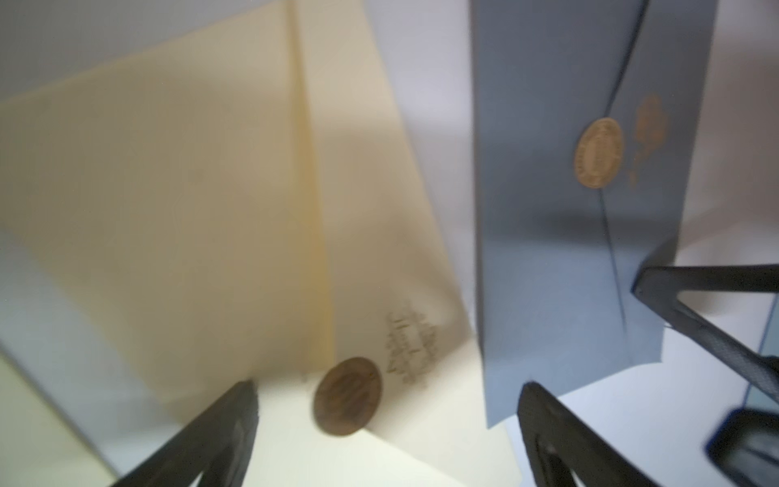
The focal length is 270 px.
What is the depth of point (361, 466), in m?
0.123
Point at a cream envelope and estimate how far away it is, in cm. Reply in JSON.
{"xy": [212, 191], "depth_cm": 8.5}
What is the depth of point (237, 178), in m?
0.086
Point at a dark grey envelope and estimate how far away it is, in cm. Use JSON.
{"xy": [572, 61], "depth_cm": 10.2}
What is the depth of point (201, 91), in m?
0.078
